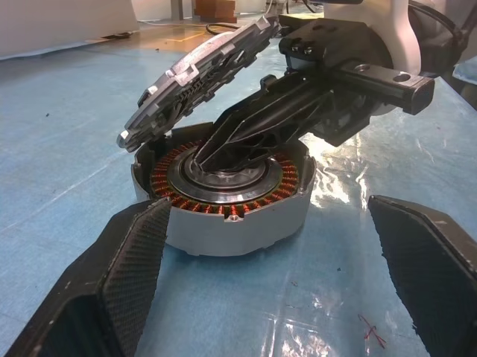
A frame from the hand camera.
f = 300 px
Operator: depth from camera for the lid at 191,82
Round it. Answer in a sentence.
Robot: The lid at 191,82 sits 12 cm from the camera.
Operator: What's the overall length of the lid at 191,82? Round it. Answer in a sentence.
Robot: The estimate for the length of the lid at 191,82 is 9 cm.
